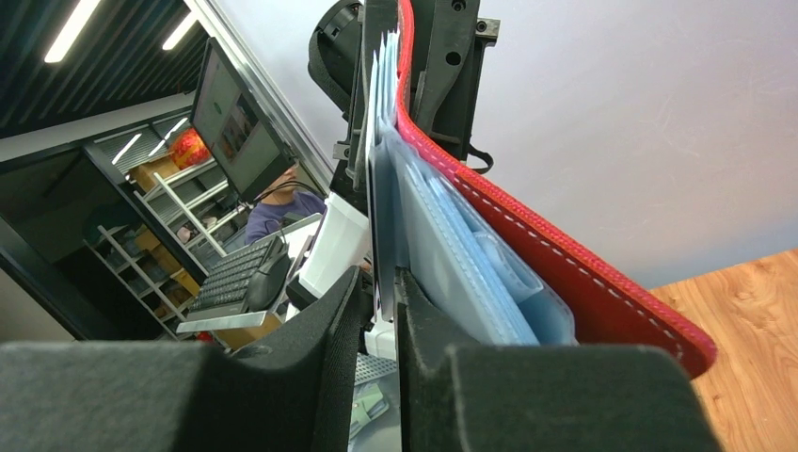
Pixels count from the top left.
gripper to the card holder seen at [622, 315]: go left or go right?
Right.
